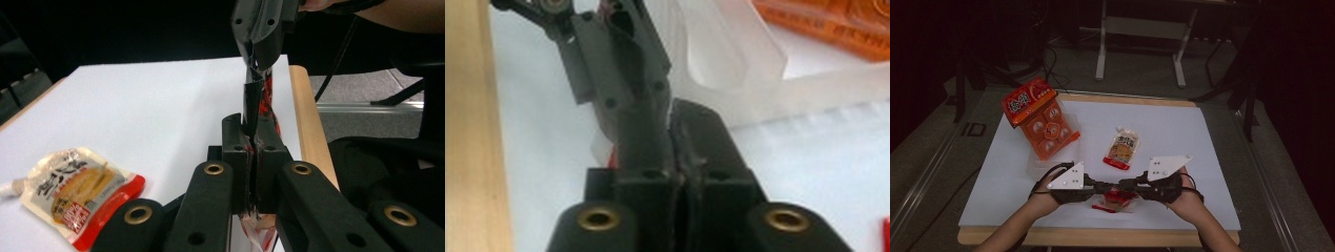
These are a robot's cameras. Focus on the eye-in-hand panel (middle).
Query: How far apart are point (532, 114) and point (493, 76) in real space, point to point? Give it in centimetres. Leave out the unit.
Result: 6.8
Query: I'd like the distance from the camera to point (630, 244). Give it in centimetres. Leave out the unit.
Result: 6.7
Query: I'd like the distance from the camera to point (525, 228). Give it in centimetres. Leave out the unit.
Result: 28.1
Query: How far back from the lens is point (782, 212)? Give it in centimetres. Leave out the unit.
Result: 7.7
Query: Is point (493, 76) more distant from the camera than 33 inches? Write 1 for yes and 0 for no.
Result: 0
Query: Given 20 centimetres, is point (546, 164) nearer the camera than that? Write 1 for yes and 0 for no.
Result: 0
